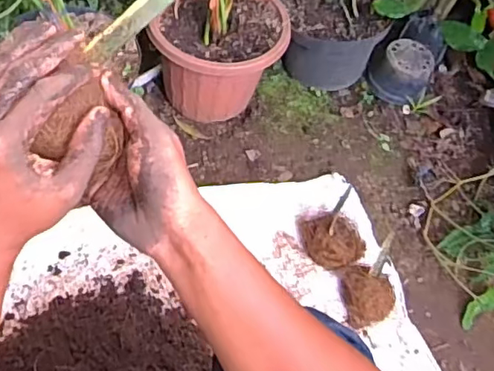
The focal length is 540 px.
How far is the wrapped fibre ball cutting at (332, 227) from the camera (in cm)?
97.5
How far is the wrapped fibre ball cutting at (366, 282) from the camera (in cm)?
92.7
